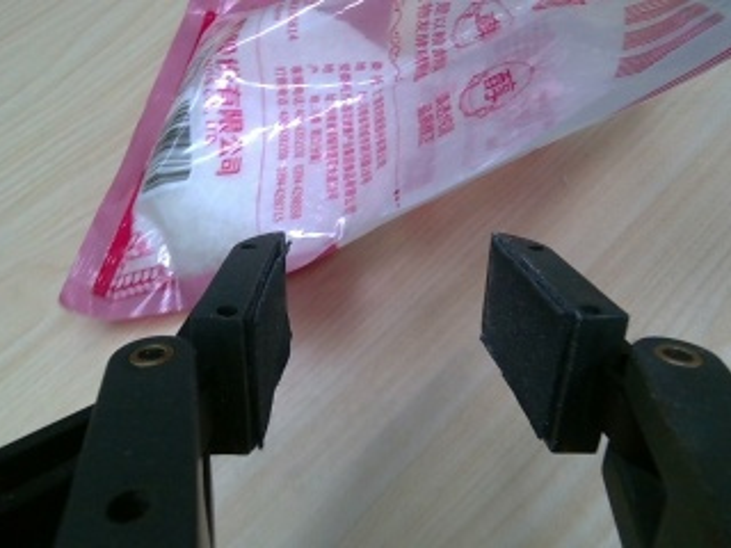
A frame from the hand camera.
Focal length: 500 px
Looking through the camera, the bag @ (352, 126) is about 15.4 centimetres away.
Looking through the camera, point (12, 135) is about 22.1 centimetres away.
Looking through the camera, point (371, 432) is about 14.5 centimetres away.
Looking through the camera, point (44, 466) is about 6.6 centimetres away.
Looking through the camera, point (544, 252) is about 9.7 centimetres away.
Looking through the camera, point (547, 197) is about 17.4 centimetres away.
